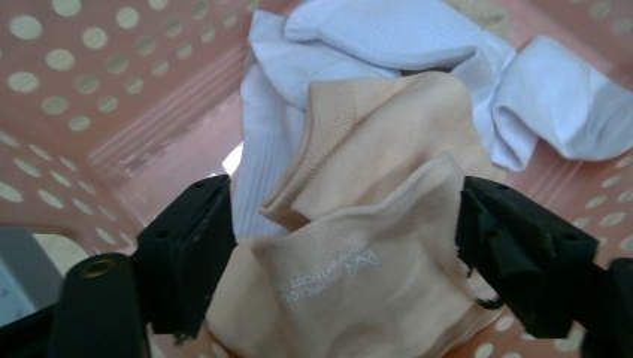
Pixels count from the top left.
Measured from the camera, the beige sock at <359, 246> is 10.9 centimetres away.
Measured from the camera, the spot at pixel <114, 36> is 13.2 centimetres away.
Measured from the camera, the spot at pixel <415, 228> is 10.4 centimetres away.
Measured from the camera, the spot at pixel <385, 251> is 11.3 centimetres away.
Measured from the camera, the spot at pixel <48, 38> is 11.6 centimetres away.
Measured from the camera, the spot at pixel <390, 67> is 16.4 centimetres away.
